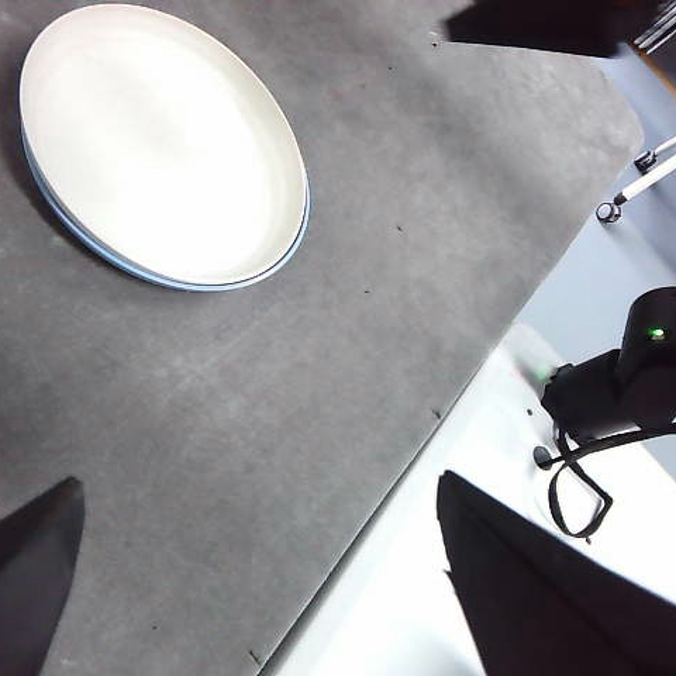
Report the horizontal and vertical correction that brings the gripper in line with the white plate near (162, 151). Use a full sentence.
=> The horizontal and vertical correction to target the white plate is 7.2 cm left and 3.7 cm up.
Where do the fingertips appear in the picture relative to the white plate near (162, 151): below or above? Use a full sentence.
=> In the picture, the fingertips are below the white plate near (162, 151).
